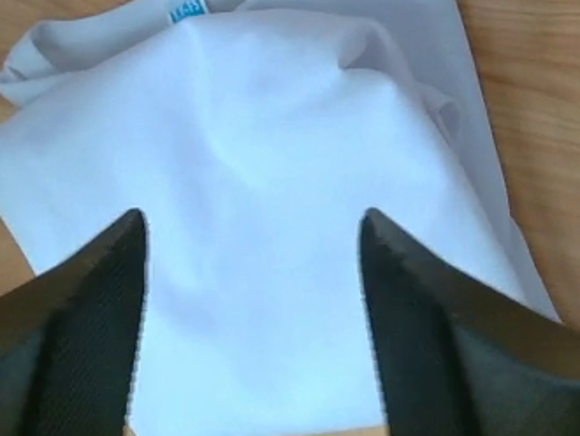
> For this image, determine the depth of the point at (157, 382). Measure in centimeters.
about 34.3 centimeters
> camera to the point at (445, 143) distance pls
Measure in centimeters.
about 24.5 centimeters
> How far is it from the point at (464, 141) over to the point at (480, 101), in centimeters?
about 1.6 centimeters
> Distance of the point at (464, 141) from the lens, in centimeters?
about 25.9 centimeters
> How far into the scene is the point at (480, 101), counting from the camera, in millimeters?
about 257 millimeters
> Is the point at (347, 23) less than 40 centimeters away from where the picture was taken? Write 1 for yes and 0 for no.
1
